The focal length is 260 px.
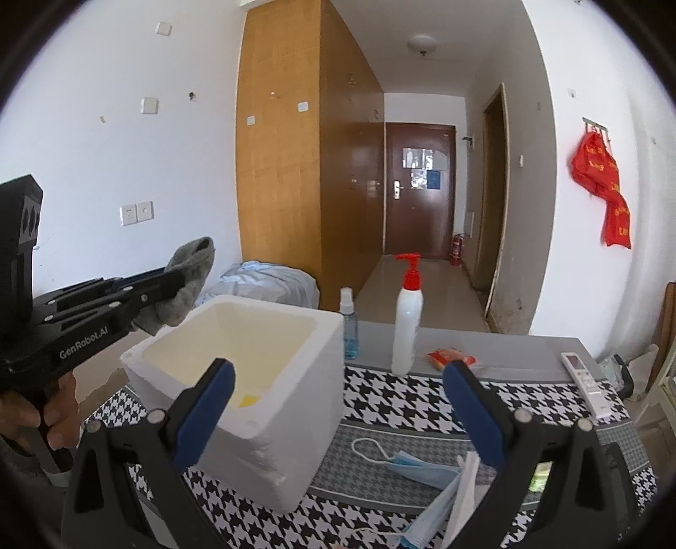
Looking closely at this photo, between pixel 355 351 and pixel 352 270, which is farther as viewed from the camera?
pixel 352 270

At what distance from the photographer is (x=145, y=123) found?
0.744 m

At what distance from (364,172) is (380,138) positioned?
1043 mm

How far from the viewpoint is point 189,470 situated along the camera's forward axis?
0.217 metres

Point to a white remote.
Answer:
(589, 384)

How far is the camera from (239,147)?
1.371m

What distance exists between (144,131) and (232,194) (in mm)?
747

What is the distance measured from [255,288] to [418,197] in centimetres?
293.2

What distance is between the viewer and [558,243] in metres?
0.934

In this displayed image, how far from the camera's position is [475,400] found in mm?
75

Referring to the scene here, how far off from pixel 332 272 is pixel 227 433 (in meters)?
1.598

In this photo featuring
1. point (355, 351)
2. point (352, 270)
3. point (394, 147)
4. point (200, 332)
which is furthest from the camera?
point (394, 147)

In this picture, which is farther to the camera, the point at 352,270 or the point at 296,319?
the point at 352,270

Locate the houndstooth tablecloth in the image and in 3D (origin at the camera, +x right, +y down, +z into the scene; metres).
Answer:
[402, 405], at (0.092, 0.171, 0.340)

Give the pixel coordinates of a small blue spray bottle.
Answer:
(349, 330)

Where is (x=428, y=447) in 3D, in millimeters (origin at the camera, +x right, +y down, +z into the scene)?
(113, 201, 266)

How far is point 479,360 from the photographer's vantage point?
0.416m

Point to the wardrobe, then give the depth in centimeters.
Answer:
(295, 148), 128.8 centimeters

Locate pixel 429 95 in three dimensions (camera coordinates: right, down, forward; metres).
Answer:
(1.316, -2.768, 2.809)

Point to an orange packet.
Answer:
(450,357)

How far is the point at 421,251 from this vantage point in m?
3.714

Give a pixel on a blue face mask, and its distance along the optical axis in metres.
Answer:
[422, 464], 0.211 metres

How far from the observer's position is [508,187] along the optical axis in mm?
1558
